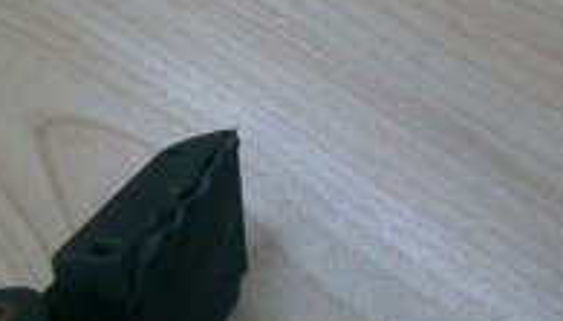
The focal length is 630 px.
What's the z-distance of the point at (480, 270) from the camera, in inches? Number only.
3.9
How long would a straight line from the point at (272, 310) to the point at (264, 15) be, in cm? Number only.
6.1
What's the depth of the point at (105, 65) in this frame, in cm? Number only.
13.2
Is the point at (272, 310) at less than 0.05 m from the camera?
No.
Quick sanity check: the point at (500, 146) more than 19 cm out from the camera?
No.
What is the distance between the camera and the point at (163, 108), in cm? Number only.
12.4
